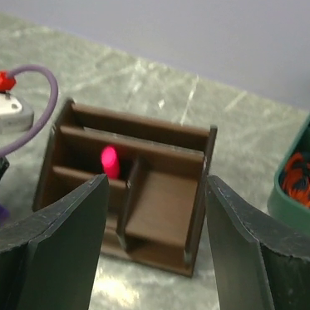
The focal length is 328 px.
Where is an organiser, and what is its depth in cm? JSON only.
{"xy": [145, 210], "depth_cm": 36.7}
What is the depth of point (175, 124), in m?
0.379
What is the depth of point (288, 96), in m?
0.553
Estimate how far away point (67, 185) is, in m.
0.400
